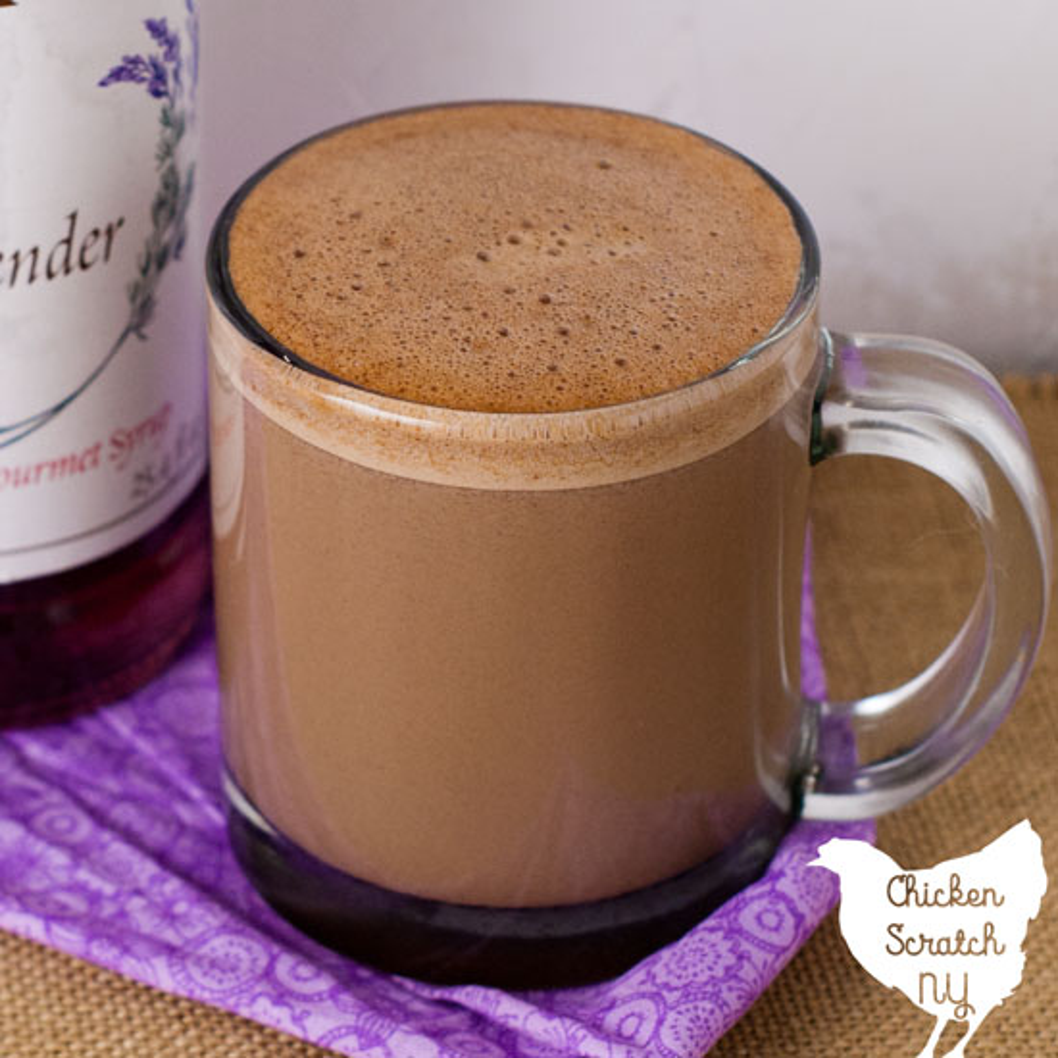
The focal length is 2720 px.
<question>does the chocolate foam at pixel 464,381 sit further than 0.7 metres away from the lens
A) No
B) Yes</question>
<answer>A)</answer>
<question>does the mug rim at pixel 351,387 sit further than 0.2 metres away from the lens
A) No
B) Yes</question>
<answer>B)</answer>
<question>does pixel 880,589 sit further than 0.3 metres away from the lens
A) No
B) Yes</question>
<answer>B)</answer>
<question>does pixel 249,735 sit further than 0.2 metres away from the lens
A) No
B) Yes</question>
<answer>B)</answer>
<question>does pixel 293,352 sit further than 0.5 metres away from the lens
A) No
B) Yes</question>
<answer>A)</answer>
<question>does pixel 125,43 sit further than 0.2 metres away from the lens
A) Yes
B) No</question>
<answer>A)</answer>
